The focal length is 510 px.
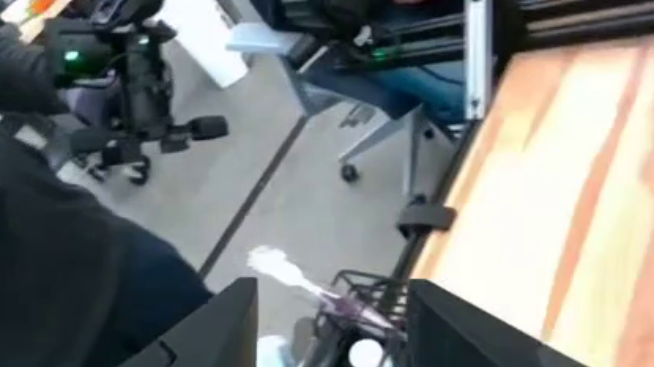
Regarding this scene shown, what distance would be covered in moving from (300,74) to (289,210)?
26.31 inches

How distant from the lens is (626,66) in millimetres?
544

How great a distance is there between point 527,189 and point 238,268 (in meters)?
1.577

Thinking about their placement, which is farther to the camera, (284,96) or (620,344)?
(284,96)

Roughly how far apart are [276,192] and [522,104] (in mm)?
1637

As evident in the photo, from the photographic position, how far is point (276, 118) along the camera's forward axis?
2567 millimetres

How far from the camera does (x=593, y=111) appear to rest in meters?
0.529

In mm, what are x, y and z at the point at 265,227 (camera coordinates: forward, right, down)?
(2043, -251, 178)

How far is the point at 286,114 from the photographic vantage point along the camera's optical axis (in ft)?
8.346

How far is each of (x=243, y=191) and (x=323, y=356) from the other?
1945 millimetres

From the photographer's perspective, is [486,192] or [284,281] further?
[486,192]

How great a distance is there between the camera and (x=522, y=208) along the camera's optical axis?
496mm

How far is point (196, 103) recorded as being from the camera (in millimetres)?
3222

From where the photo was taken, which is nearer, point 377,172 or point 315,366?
point 315,366

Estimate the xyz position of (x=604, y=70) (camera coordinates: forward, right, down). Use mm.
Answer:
(557, 284, -116)

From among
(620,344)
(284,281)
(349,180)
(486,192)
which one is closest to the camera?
(284,281)

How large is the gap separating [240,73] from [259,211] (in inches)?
50.93

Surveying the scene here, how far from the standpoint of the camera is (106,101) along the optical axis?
1.963 ft

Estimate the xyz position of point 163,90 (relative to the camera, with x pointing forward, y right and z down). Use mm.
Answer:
(598, -195, -110)

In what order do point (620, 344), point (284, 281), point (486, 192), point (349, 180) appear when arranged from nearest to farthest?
point (284, 281) → point (620, 344) → point (486, 192) → point (349, 180)

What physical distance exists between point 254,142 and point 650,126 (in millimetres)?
2150

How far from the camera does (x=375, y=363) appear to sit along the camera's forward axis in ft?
1.145

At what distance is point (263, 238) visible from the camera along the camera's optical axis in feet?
6.552
